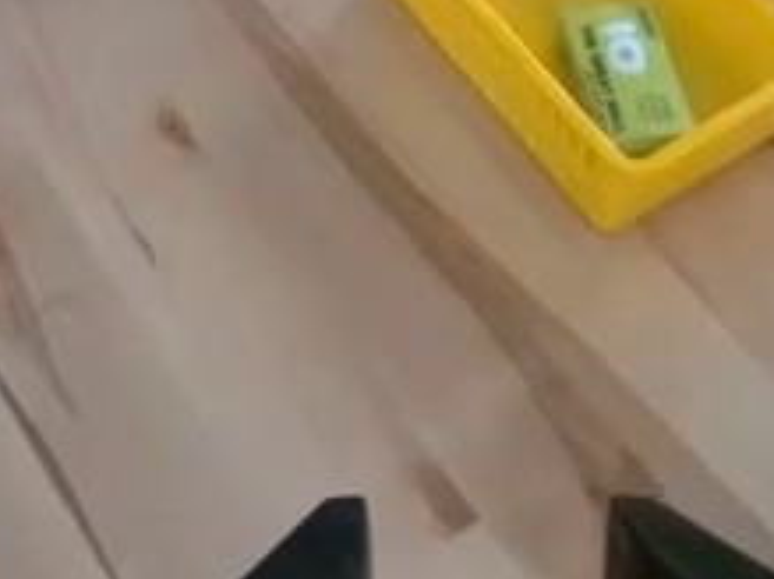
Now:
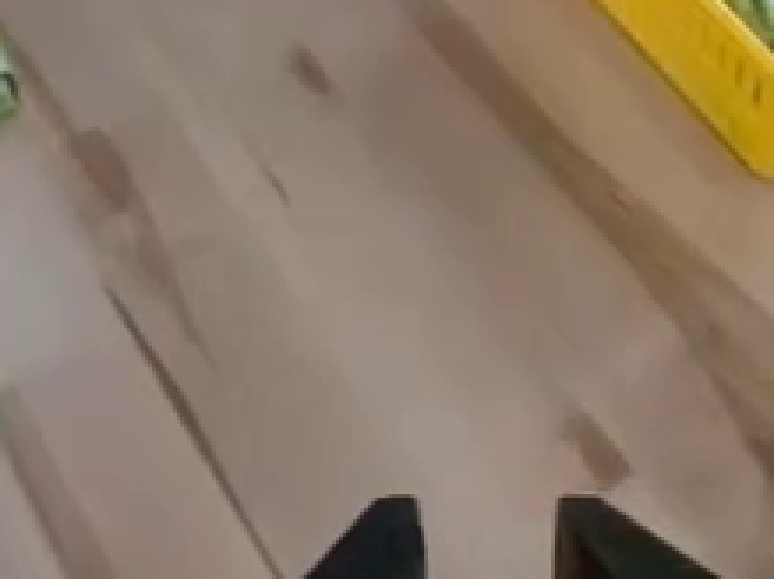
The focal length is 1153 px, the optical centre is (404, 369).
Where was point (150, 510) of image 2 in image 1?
[19, 566]
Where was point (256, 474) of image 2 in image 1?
[122, 529]
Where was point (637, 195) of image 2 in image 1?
[487, 250]
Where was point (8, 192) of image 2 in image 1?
out of view
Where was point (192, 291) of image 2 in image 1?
[60, 348]
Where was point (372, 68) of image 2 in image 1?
[236, 125]
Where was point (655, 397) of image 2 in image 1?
[501, 446]
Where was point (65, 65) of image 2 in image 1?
out of view
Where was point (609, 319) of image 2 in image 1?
[459, 371]
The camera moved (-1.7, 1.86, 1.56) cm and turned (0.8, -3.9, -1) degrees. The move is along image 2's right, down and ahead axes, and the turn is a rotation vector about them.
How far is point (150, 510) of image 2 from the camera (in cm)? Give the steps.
Same point in image 1: (19, 566)
Lens distortion: small
Corrected for the turn = (19, 566) rotated by (-0.8, 3.9, 1) degrees = (100, 573)
Shift in y = 573 − 510 = 63 px
Pixels from centre = 573 − 369 = 204 px
Depth = (focal length × move down − pixels from centre × move ahead) ÷ shift = (1153 × 1.86 − 204 × 1.56) ÷ 63 = (2144.58 − 318.24) ÷ 63 = 1826.34 ÷ 63 = 29.0 cm
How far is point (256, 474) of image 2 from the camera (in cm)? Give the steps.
Same point in image 1: (122, 529)
Lens distortion: small
Corrected for the turn = (122, 529) rotated by (-0.8, 3.9, 1) degrees = (201, 539)
Shift in y = 539 − 474 = 65 px
Pixels from centre = 539 − 369 = 170 px
Depth = (focal length × move down − pixels from centre × move ahead) ÷ shift = (1153 × 1.86 − 170 × 1.56) ÷ 65 = (2144.58 − 265.2) ÷ 65 = 1879.38 ÷ 65 = 28.9 cm
